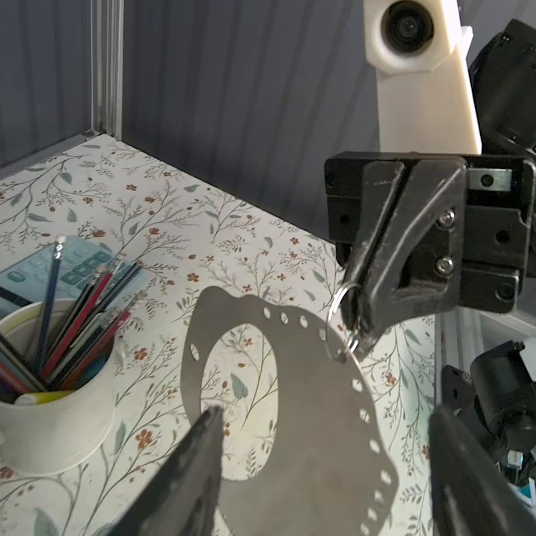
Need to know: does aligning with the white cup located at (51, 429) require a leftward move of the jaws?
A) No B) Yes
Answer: B
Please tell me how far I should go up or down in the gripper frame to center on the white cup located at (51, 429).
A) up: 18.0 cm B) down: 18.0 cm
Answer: B
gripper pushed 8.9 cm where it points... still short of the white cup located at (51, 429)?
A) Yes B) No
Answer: A
